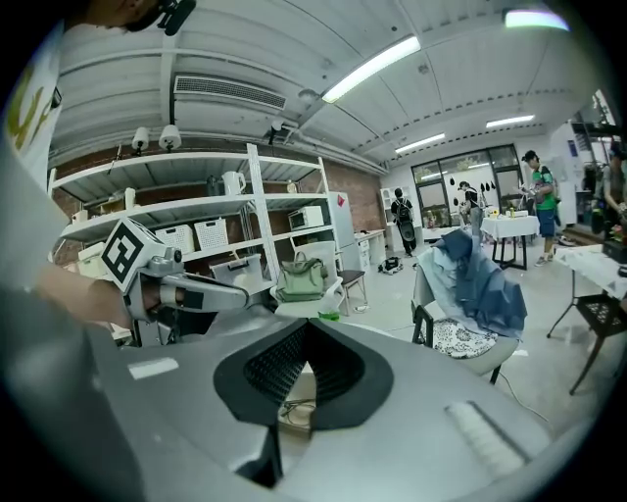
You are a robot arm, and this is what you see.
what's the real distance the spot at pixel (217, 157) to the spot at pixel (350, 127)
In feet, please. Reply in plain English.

The real-world distance between the spot at pixel (217, 157) and the spot at pixel (350, 127) is approximately 8.2 ft.

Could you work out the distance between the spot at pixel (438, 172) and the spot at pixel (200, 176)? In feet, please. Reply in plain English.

The estimated distance from the spot at pixel (200, 176) to the spot at pixel (438, 172) is 17.5 ft.

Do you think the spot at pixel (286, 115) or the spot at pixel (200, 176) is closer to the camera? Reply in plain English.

Of the spot at pixel (286, 115) and the spot at pixel (200, 176), the camera is closer to the spot at pixel (200, 176).

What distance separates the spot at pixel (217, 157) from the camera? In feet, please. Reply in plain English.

Seen from the camera, the spot at pixel (217, 157) lies at a depth of 3.5 ft.

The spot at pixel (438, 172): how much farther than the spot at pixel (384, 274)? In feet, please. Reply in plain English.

The difference in camera distance, the spot at pixel (438, 172) minus the spot at pixel (384, 274), is 2.7 ft.

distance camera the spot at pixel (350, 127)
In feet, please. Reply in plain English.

The distance from the camera to the spot at pixel (350, 127) comes out to 7.6 ft.

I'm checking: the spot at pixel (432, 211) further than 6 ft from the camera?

yes

